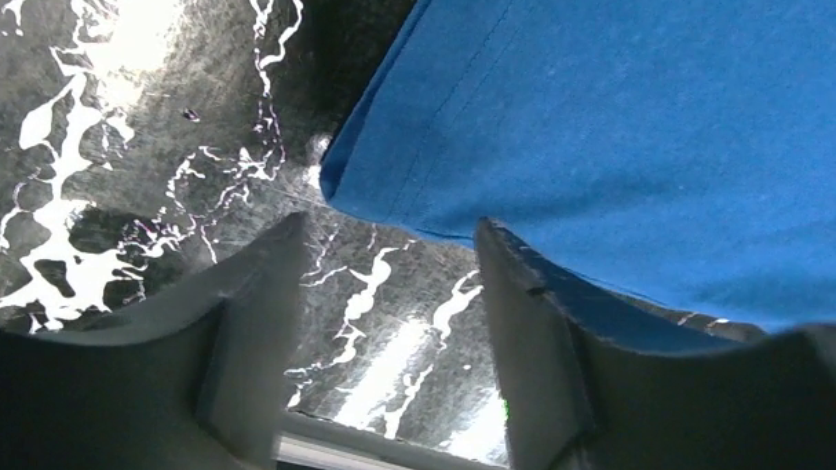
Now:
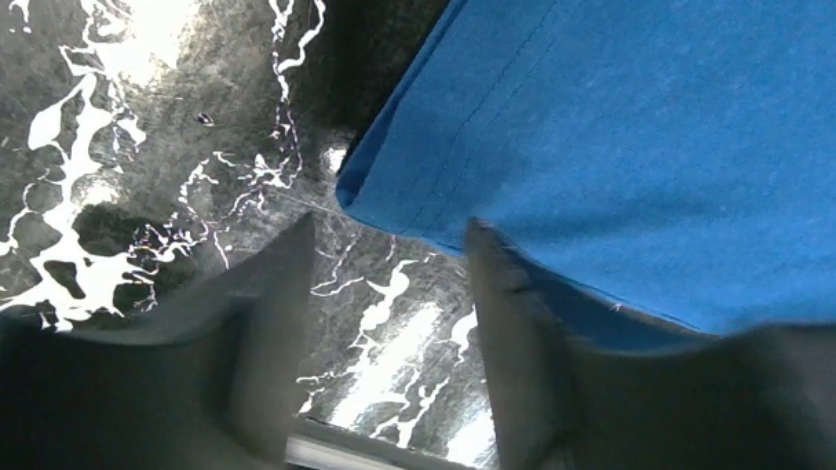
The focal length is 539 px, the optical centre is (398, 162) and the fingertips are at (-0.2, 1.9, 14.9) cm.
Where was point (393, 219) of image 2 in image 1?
[373, 207]
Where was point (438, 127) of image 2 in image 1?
[412, 116]
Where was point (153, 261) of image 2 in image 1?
[142, 256]
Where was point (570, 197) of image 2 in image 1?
[539, 181]
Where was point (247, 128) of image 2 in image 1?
[231, 123]
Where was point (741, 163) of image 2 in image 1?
[695, 144]
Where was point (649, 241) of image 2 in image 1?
[615, 221]
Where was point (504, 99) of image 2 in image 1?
[473, 89]
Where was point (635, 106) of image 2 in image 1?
[594, 92]
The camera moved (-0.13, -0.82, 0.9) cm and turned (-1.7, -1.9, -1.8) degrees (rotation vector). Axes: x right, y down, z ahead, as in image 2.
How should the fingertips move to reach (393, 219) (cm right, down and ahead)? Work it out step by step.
In image 1: (373, 207)
Lens distortion: small
Corrected for the turn = (373, 207) rotated by (1.7, 1.9, 1.8) degrees = (390, 190)
Parallax in y = 190 - 219 = -29 px
Pixels from centre = 190 - 162 = 28 px
Depth = (focal length * move down - pixels from centre * move ahead) / parallax = (539 * (-0.82) - 28 * 0.9) / (-29) = (-441.98 - 25.2) / (-29) = -467.18 / (-29) = 16.1 cm
Right of the camera = (x - centre x) * depth / focal length = (393 - 398) * 16.1 / 539 = -0.1 cm
Down from the camera = (y - centre y) * depth / focal length = (219 - 162) * 16.1 / 539 = 1.7 cm
Offset = (right, down, depth) - fingertips = (-0.1, 1.7, 16.1) - (-0.2, 1.9, 14.9) = (0.1, -0.2, 1.2) cm
Would closing now pinch that exact spot? maybe
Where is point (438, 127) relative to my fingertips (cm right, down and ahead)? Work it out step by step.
In image 1: (412, 116)
Lens distortion: small
Corrected for the turn = (412, 116) rotated by (1.7, 1.9, 1.8) degrees = (432, 101)
Parallax in y = 101 - 127 = -26 px
Pixels from centre = 101 - 162 = -61 px
Depth = (focal length * move down - pixels from centre * move ahead) / parallax = (539 * (-0.82) - (-61) * 0.9) / (-26) = (-441.98 - (-54.9)) / (-26) = -387.08 / (-26) = 14.9 cm
Right of the camera = (x - centre x) * depth / focal length = (438 - 398) * 14.9 / 539 = 1.1 cm
Down from the camera = (y - centre y) * depth / focal length = (127 - 162) * 14.9 / 539 = -1.0 cm
Offset = (right, down, depth) - fingertips = (1.1, -1.0, 14.9) - (-0.2, 1.9, 14.9) = (1.3, -2.9, 0.0) cm
Would closing now pinch that exact spot? no
